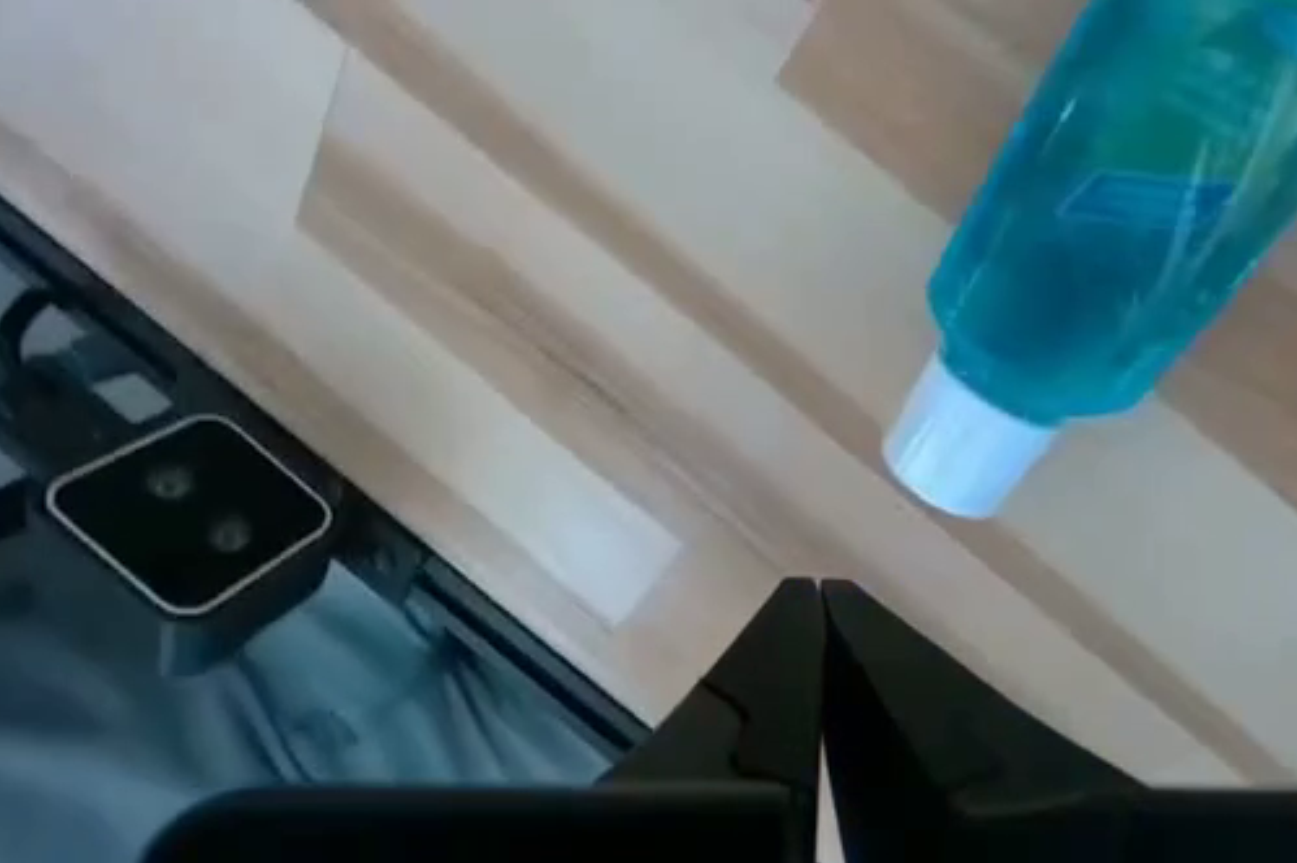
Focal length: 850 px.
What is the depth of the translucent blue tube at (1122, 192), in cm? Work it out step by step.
Physical size ≈ 3.7 cm
Opposite edges: (1022, 112), (1239, 286)
Apparent size = sqrt((1239 - 1022)^2 + (286 - 112)^2) = 278 px
Depth = focal length * physical size / apparent size = 850 * 3.7 / 278 = 11.3 cm
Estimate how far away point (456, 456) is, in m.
0.195
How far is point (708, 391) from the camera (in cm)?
16.3
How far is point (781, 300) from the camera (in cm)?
15.0
